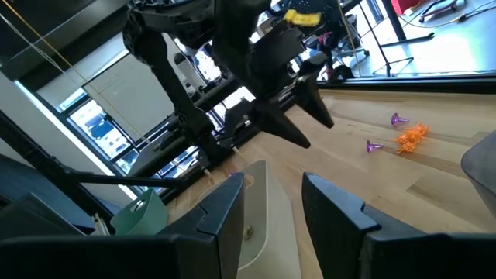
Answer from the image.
Does the orange spiky plastic trinket lie closer than 60cm to the tips of the claw? yes
